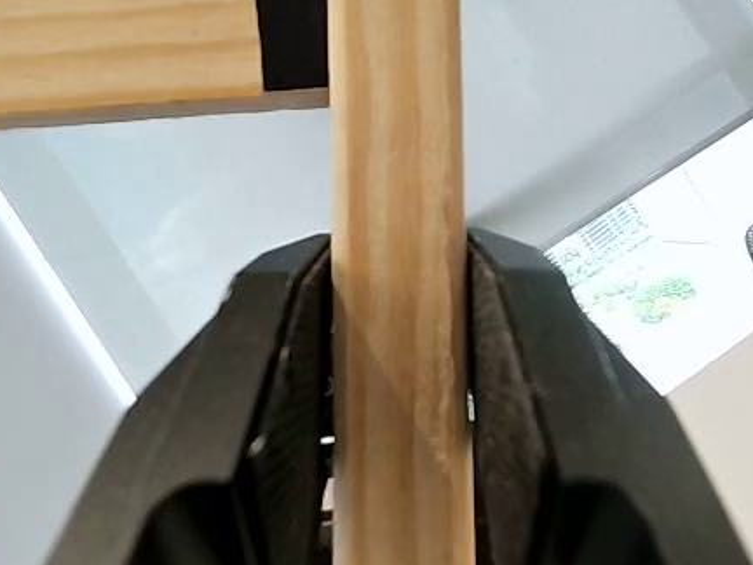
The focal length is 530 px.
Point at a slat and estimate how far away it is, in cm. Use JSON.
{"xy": [400, 250], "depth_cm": 8.6}
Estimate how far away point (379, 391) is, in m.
0.085
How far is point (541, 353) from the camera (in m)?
0.063
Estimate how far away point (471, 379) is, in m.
0.087
